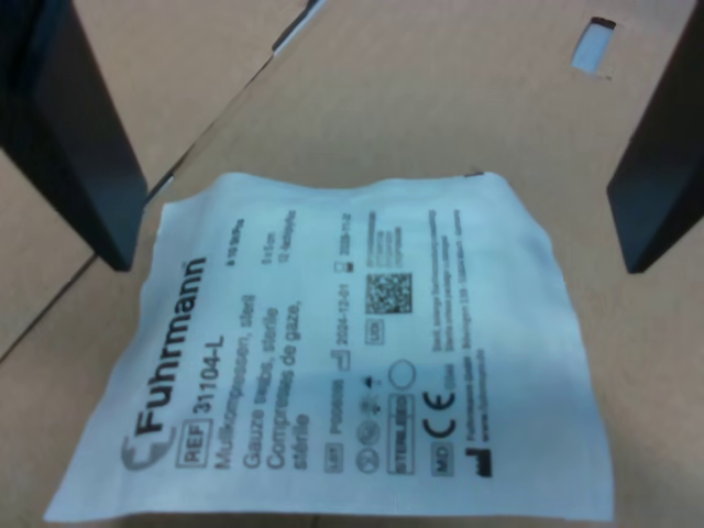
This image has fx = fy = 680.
- farther one between the surface at column 224, row 117 and the surface at column 314, row 443: surface at column 224, row 117
- farther one between the surface at column 133, row 43 and the surface at column 296, row 410: surface at column 133, row 43
- farther one between the surface at column 553, row 114 and the surface at column 528, row 275: surface at column 553, row 114
- Distance (the surface at column 224, row 117, the surface at column 321, row 133) (inches): 1.0
- depth reading for the surface at column 321, row 133 (inches): 7.1
- point-to-point distance the surface at column 296, row 410–the surface at column 553, row 114 (inches): 4.8
